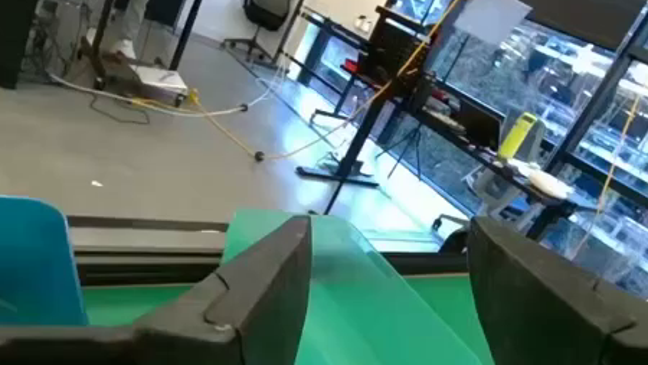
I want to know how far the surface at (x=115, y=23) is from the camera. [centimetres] 292.9 cm
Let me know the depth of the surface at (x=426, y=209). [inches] 142.5 in
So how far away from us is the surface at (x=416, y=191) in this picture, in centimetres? 381.1 cm
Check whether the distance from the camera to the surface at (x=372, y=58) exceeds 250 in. No
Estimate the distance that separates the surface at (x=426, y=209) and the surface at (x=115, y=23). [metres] 2.528 m
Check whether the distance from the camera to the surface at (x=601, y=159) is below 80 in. No
